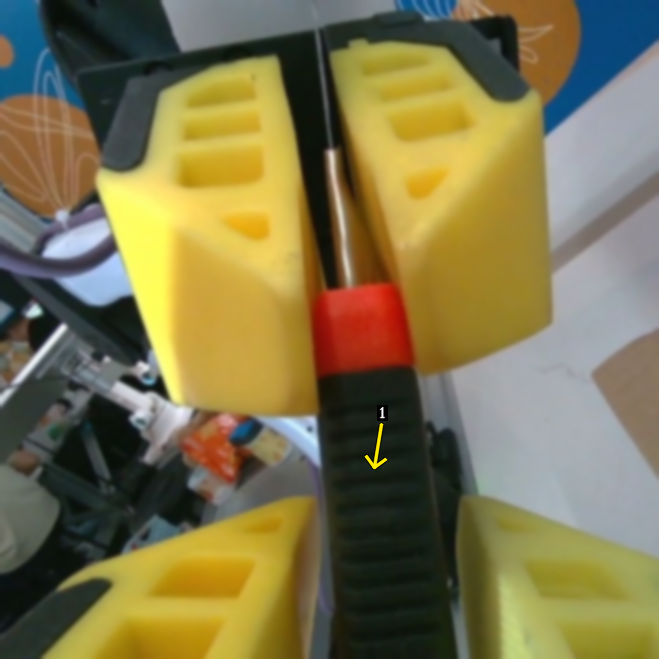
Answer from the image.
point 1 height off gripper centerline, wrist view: Up: 1.1 in.
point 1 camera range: 2.6 in.
